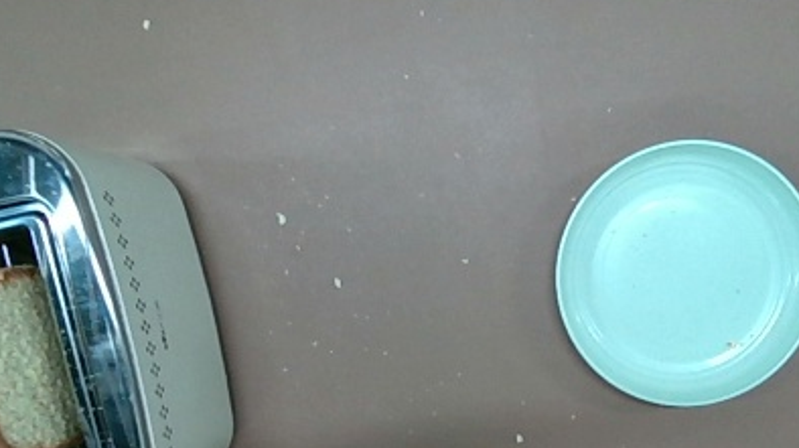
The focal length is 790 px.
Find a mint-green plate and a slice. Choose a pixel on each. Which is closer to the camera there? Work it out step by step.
Mint-green plate: at (688, 266), depth ~ 60.1 cm
Slice: at (13, 398), depth ~ 41.9 cm
Depths: 41.9 < 60.1
Answer: slice
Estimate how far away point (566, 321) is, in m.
0.596
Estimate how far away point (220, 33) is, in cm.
59.4
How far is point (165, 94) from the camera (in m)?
0.600
